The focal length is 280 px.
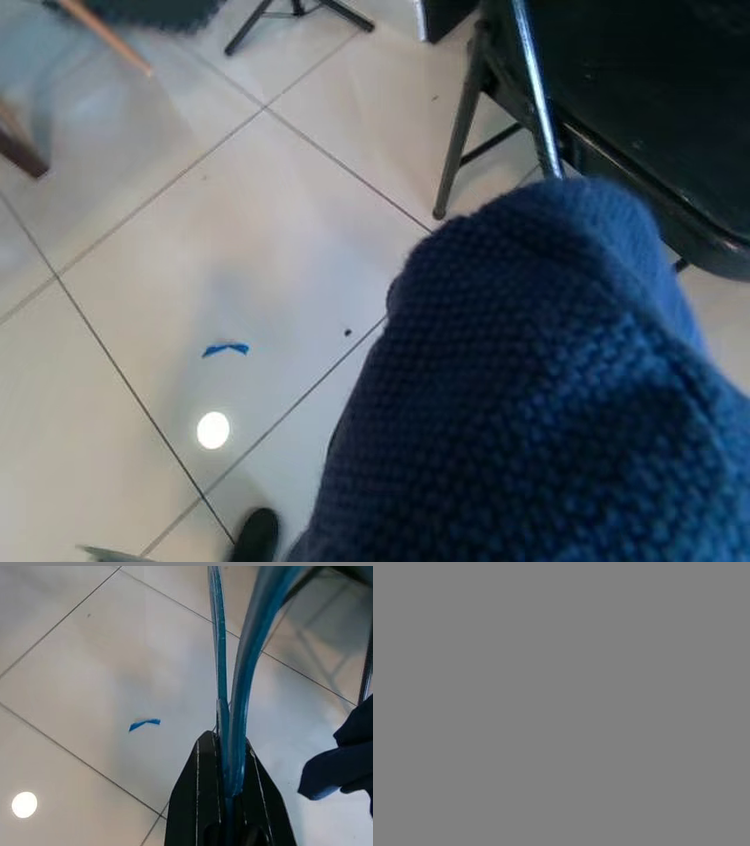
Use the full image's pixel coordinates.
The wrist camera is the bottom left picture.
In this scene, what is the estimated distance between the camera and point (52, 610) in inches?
36.61

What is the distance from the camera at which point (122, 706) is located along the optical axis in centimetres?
84.4

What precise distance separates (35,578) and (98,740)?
0.61 m

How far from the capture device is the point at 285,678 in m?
0.89

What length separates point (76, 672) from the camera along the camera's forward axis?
0.87m

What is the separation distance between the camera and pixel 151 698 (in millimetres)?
855

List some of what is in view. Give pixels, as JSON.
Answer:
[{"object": "blue hanger", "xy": [219, 702]}]

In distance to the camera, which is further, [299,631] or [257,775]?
[299,631]

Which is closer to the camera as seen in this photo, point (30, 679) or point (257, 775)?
point (257, 775)

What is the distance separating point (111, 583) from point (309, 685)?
0.75m

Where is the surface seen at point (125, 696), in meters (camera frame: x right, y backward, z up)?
(-0.181, -0.854, 0.030)

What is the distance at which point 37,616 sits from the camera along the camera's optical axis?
0.92m

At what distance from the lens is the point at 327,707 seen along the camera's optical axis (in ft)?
2.83

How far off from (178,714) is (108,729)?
20.6cm

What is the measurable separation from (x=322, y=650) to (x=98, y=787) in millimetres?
824

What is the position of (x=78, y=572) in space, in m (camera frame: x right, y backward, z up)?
(-0.373, -0.986, 0.464)

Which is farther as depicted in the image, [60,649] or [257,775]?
[60,649]

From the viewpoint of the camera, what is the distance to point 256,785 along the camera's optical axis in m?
0.07
